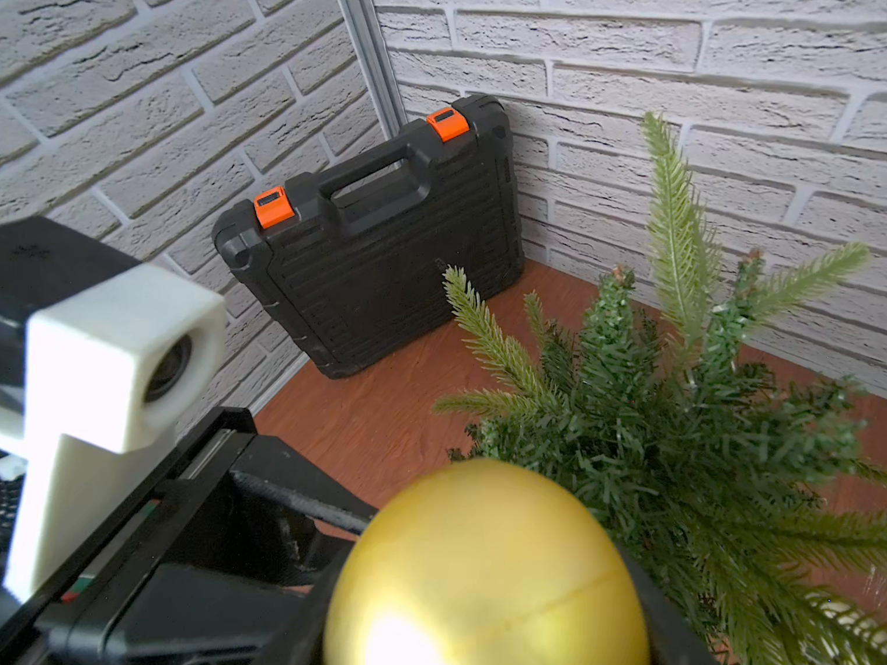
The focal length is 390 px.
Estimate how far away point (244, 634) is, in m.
0.10
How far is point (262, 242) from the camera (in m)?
0.43
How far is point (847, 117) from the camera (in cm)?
35.1
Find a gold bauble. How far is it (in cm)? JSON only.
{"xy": [486, 604], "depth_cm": 6.4}
